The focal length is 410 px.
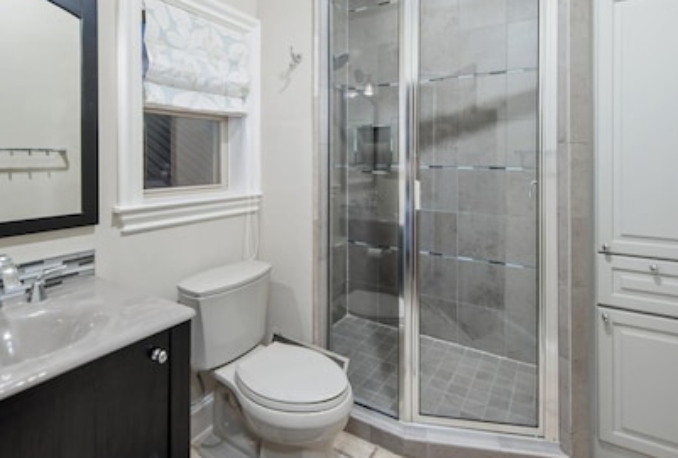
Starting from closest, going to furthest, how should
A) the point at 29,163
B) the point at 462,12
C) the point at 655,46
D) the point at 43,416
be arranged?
the point at 43,416, the point at 29,163, the point at 655,46, the point at 462,12

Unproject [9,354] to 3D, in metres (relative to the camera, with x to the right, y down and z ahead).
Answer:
(-0.91, 0.34, 1.06)

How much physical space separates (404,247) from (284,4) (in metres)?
1.35

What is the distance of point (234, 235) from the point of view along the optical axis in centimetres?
202

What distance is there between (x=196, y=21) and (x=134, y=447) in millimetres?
1608

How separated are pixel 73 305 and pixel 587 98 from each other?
2.02m

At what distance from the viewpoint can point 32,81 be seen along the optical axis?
116cm

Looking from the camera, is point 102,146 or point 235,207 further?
point 235,207

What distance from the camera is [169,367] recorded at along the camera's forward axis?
1.14m

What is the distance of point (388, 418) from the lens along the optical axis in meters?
1.99

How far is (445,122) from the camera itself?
2138 millimetres

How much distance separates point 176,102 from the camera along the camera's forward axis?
163 centimetres

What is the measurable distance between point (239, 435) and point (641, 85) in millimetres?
2152

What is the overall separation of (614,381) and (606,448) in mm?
282

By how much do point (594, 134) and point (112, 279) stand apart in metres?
1.99

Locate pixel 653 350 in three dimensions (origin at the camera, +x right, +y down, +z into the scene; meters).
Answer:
(1.20, 0.45, 1.78)

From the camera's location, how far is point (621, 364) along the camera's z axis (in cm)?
183

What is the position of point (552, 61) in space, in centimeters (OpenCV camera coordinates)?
(86, -70, 171)

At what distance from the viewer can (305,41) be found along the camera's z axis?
1894 mm

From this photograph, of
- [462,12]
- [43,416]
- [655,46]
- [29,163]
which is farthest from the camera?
[462,12]

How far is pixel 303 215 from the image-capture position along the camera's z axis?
2.02m

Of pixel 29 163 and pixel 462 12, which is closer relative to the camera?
pixel 29 163

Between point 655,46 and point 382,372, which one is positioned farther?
point 382,372
